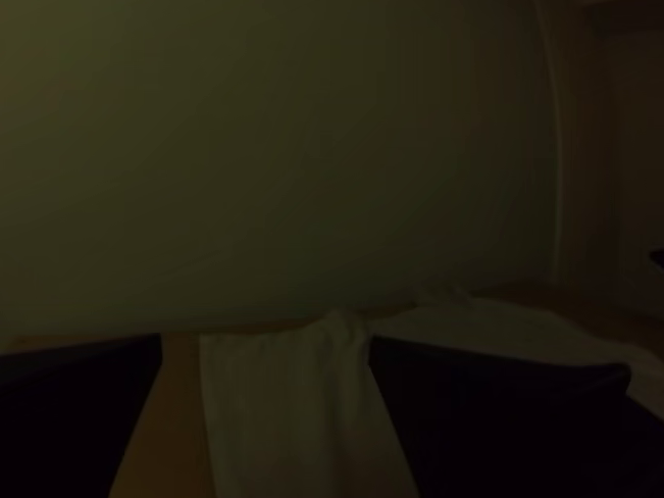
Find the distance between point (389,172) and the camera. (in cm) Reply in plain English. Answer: Along the camera's viewing axis, point (389,172) is 68.5 centimeters out.
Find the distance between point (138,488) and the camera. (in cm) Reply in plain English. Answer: Along the camera's viewing axis, point (138,488) is 18.3 centimeters out.
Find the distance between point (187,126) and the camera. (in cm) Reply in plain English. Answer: Along the camera's viewing axis, point (187,126) is 48.4 centimeters out.
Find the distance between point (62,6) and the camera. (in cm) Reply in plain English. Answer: Along the camera's viewing axis, point (62,6) is 32.6 centimeters out.
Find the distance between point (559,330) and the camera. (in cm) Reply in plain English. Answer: Along the camera's viewing axis, point (559,330) is 50.3 centimeters out.
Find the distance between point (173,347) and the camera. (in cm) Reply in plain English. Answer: Along the camera's viewing axis, point (173,347) is 42.3 centimeters out.
